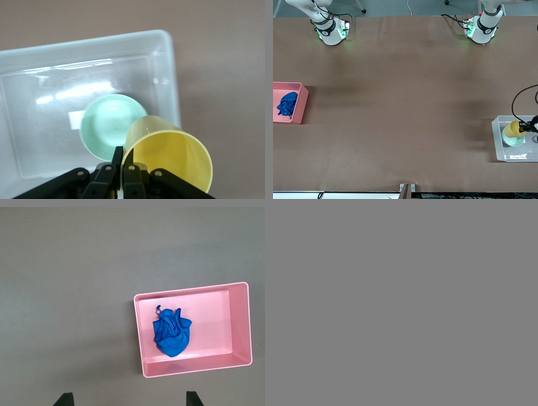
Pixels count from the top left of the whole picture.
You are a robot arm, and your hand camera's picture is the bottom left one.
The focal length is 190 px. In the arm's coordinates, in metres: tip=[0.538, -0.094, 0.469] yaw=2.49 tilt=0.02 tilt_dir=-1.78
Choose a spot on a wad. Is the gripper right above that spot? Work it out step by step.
Wad: pixel (172, 332)
Where the gripper would land: (139, 333)
Offset right in the image ≈ 0.104 m
Offset up in the image ≈ -0.003 m
Image right, in the arm's axes = (cos(yaw), sin(yaw)) = (cos(2.49), sin(2.49)) = (-0.795, 0.606)
Image up, in the arm's axes = (-sin(yaw), cos(yaw)) = (-0.606, -0.795)
Move = offset right · image right + offset up · image up = 0.104 · (-0.795, 0.606) + (-0.003) · (-0.606, -0.795) = (-0.081, 0.065) m
New position = tip + move = (0.538, -0.094) + (-0.081, 0.065) = (0.457, -0.029) m
Distance to move = √((-0.081)² + 0.065²) = 0.104 m
Lined up (within 0.02 m)? 0.104 ≥ 0.02, so no
